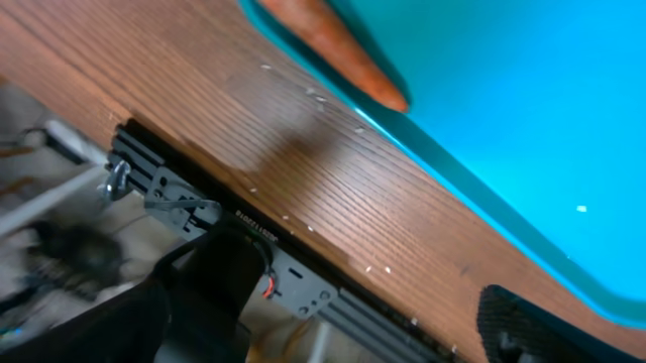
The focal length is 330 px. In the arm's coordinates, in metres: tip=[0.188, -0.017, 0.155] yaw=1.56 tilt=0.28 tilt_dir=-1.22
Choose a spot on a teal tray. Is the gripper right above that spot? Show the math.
Teal tray: at (517, 72)
Where the gripper would land: (381, 119)
Gap right in the image ≈ 0.077 m
Gap up in the image ≈ 0.035 m
Image right, in the arm's axes = (cos(yaw), sin(yaw)) = (cos(1.56), sin(1.56)) = (0.011, 1.000)
Image up, in the arm's axes = (-sin(yaw), cos(yaw)) = (-1.000, 0.011)
Move = gap right × image right + gap up × image up = 0.077 × (0.011, 1.000) + 0.035 × (-1.000, 0.011) = (-0.034, 0.077) m
Target = tip + move = (0.188, -0.017) + (-0.034, 0.077) = (0.154, 0.060) m
Length of the move = √((-0.034)² + 0.077²) = 0.084 m
Lined up (within 0.02 m)? 0.084 ≥ 0.02, so no
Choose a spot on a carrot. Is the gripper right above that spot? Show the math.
Carrot: at (308, 16)
Where the gripper would land: (381, 119)
Gap right in the image ≈ -0.046 m
Gap up in the image ≈ 0.062 m
Image right, in the arm's axes = (cos(yaw), sin(yaw)) = (cos(1.56), sin(1.56)) = (0.011, 1.000)
Image up, in the arm's axes = (-sin(yaw), cos(yaw)) = (-1.000, 0.011)
Move = gap right × image right + gap up × image up = -0.046 × (0.011, 1.000) + 0.062 × (-1.000, 0.011) = (-0.063, -0.045) m
Target = tip + move = (0.188, -0.017) + (-0.063, -0.045) = (0.125, -0.062) m
Length of the move = √((-0.063)² + (-0.045)²) = 0.077 m
Lined up (within 0.02 m)? 0.077 ≥ 0.02, so no
